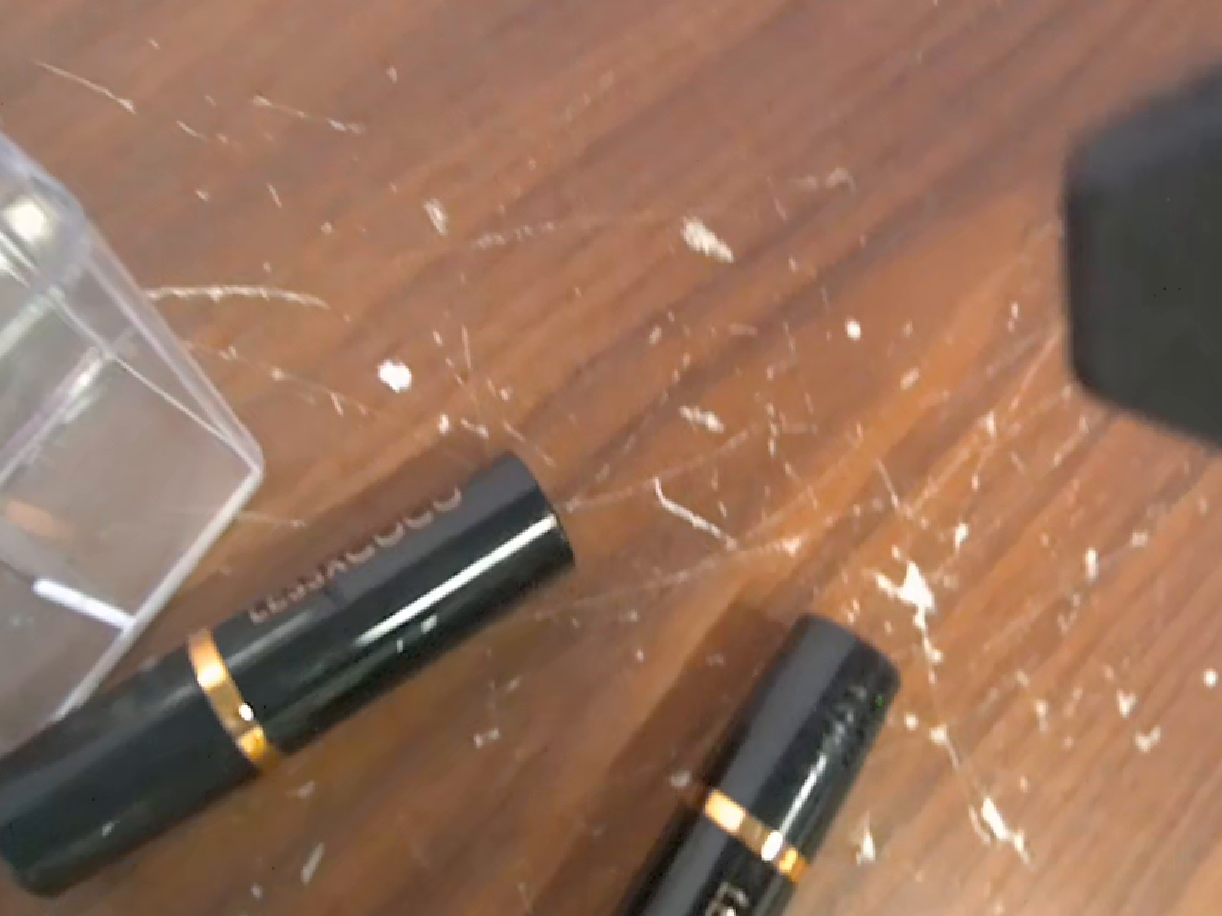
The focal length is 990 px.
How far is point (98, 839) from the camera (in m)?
0.125
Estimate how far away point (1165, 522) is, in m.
0.182
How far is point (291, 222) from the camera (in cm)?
16.9
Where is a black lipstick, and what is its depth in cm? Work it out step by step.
Pixel: (282, 671)
Endpoints: (235, 616), (311, 741)
Span in the image = √((311 - 235)² + (741 - 616)²) = 146 px
Real span ≈ 1.9 cm
Depth = focal length × real span / span in the image = 990 × 1.9 / 146 = 12.9 cm
